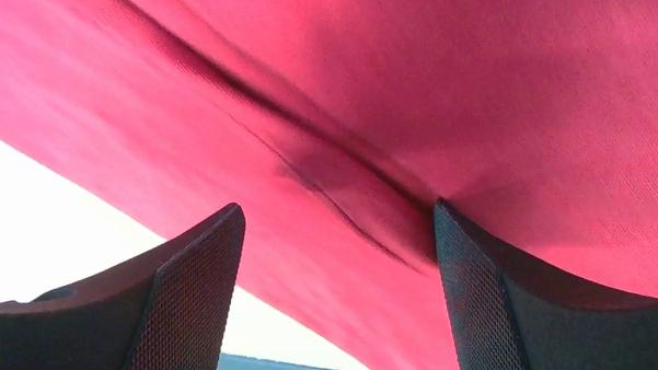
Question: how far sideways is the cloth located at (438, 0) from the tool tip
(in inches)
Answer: right: 1.1 inches

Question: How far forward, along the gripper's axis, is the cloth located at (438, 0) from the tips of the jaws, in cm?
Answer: 1.8 centimeters

